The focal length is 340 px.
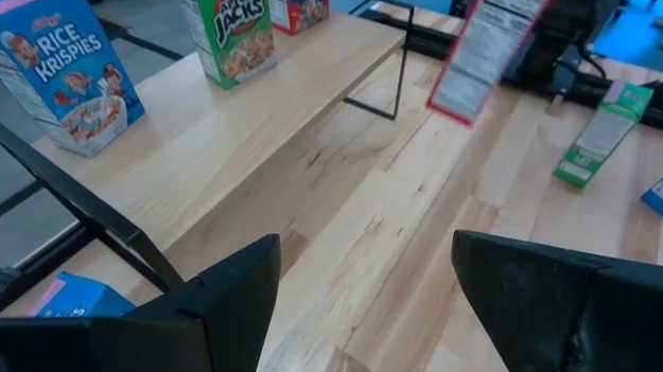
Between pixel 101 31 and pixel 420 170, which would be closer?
pixel 101 31

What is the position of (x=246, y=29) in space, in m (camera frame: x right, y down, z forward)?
(-0.085, -0.157, 0.344)

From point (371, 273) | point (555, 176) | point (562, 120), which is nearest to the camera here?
point (371, 273)

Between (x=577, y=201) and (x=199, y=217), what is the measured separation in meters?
0.479

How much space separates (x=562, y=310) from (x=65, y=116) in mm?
339

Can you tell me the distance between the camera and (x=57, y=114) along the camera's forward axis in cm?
26.7

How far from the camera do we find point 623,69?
66.1 centimetres

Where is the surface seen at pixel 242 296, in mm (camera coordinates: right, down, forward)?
(-20, 24, 75)

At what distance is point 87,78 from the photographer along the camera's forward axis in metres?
0.280

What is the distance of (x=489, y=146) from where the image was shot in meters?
0.530

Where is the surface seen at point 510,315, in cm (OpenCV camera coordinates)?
(4.0, 2.9, 7.6)

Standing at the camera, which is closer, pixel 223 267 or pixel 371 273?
pixel 223 267

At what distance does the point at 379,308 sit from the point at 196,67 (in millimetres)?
350

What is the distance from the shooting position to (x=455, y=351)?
1.195 feet

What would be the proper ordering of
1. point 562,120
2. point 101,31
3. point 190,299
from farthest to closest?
point 562,120 > point 101,31 > point 190,299

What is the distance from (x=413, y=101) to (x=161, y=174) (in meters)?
0.444

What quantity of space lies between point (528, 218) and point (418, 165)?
0.161 meters

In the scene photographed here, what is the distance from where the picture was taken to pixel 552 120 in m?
0.570

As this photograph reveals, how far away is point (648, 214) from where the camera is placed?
44.5 centimetres

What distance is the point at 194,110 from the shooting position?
34.8 cm

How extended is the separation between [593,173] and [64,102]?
594 mm

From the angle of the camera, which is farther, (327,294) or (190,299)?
(327,294)

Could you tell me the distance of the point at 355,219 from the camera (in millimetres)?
451
